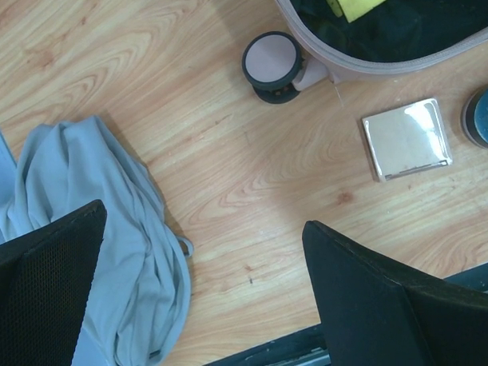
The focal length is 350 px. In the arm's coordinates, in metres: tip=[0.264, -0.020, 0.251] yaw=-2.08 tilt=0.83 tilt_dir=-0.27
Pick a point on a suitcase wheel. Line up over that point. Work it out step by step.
Suitcase wheel: at (273, 60)
Where the gripper would land: (260, 179)
Error right in the picture ≈ 0.015 m
Error up in the picture ≈ 0.113 m
Picture right, in the arm's axes = (cos(yaw), sin(yaw)) = (cos(-2.08), sin(-2.08)) = (-0.487, -0.873)
Picture up, in the arm's axes = (-sin(yaw), cos(yaw)) = (0.873, -0.487)
Move = error right × picture right + error up × picture up = 0.015 × (-0.487, -0.873) + 0.113 × (0.873, -0.487) = (0.091, -0.068) m
Goal = tip + move = (0.264, -0.020) + (0.091, -0.068) = (0.355, -0.088) m
Distance to move = √(0.091² + (-0.068)²) = 0.114 m
Lined up to begin with (within 0.02 m)? 0.114 ≥ 0.02, so no
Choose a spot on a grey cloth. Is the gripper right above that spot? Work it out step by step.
Grey cloth: at (127, 230)
Where the gripper would land: (260, 179)
Error right in the picture ≈ -0.133 m
Error up in the picture ≈ -0.055 m
Picture right, in the arm's axes = (cos(yaw), sin(yaw)) = (cos(-2.08), sin(-2.08)) = (-0.487, -0.873)
Picture up, in the arm's axes = (-sin(yaw), cos(yaw)) = (0.873, -0.487)
Move = error right × picture right + error up × picture up = -0.133 × (-0.487, -0.873) + (-0.055) × (0.873, -0.487) = (0.017, 0.143) m
Goal = tip + move = (0.264, -0.020) + (0.017, 0.143) = (0.281, 0.123) m
Distance to move = √(0.017² + 0.143²) = 0.144 m
Lined up (within 0.02 m)? 0.144 ≥ 0.02, so no
